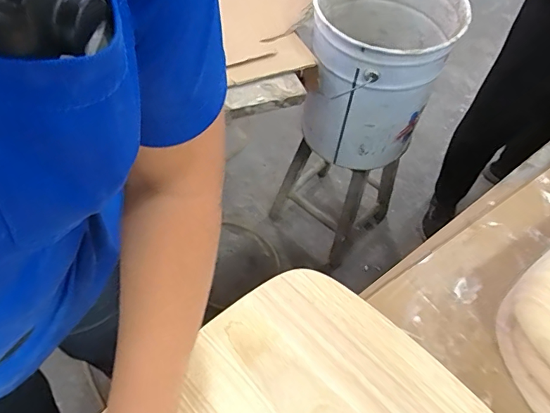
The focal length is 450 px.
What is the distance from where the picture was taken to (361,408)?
1.512 feet

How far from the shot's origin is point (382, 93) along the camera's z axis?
0.898 metres

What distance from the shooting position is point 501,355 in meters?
0.523

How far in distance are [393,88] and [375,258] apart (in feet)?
2.382

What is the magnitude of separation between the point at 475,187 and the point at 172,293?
64.53 inches

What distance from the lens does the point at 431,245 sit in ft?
2.083

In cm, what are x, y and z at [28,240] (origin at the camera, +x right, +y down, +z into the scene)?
(-11.4, 1.6, 20.3)

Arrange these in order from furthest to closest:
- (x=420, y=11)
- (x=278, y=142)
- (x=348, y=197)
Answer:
(x=278, y=142) > (x=348, y=197) > (x=420, y=11)

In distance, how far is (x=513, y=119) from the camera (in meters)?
1.328

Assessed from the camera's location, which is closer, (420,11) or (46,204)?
(46,204)

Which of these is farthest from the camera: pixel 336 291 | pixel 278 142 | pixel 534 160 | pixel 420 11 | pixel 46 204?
pixel 278 142

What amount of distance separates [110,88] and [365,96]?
0.810 m

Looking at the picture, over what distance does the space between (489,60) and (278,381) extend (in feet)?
7.082

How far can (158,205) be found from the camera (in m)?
0.324

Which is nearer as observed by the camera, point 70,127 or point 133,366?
point 70,127

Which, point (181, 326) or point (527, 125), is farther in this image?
point (527, 125)

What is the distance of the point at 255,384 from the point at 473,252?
34.2 centimetres

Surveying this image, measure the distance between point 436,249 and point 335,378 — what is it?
0.809 ft

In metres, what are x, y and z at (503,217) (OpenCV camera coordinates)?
(0.316, 0.014, 0.646)

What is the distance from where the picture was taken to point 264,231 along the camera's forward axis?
1493mm

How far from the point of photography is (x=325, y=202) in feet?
5.266

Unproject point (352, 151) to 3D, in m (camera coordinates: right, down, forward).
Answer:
(0.178, -0.128, 1.053)

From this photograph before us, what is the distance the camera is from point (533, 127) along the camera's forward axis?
1277 mm
